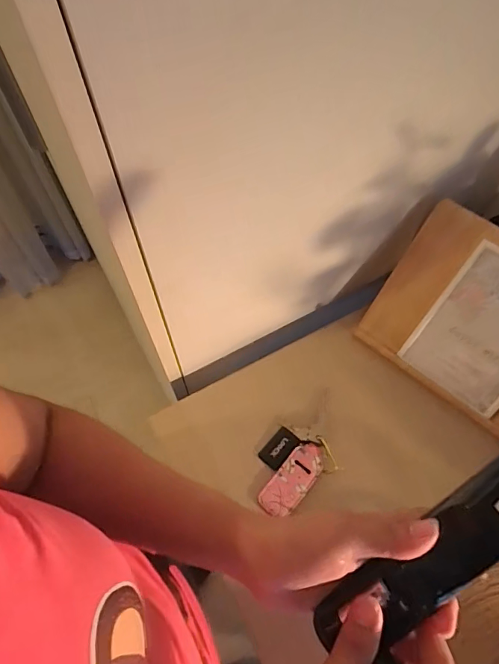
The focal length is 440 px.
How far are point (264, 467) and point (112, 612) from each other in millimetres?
326

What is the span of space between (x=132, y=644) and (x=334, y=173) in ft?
1.599

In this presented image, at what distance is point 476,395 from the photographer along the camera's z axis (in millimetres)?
534

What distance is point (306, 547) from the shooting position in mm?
255

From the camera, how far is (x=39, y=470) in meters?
0.313

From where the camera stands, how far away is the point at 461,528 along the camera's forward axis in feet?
0.810

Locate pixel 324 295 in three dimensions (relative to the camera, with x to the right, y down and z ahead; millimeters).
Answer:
(108, -52, 627)

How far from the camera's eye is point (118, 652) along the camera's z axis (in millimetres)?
204

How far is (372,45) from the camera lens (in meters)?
0.399

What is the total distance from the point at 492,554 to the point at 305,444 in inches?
11.69

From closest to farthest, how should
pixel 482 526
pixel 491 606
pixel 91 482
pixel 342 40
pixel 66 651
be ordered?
pixel 66 651, pixel 482 526, pixel 91 482, pixel 342 40, pixel 491 606

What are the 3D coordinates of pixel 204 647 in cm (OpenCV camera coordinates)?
(-3.9, 27.5, 38.1)

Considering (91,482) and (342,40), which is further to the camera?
(342,40)

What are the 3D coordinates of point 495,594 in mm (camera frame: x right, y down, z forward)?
(264, 282, 468)

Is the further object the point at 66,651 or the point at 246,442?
the point at 246,442

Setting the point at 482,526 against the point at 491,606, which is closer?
the point at 482,526

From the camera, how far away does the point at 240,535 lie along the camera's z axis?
0.280 m

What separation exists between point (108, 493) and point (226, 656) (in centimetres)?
94.4

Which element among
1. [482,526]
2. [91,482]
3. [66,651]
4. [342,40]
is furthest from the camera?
[342,40]

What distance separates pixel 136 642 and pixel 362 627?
4.95 inches

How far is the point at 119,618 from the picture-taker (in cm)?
21.1

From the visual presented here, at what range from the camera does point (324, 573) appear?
250 mm

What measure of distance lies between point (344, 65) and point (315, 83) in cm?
3.1
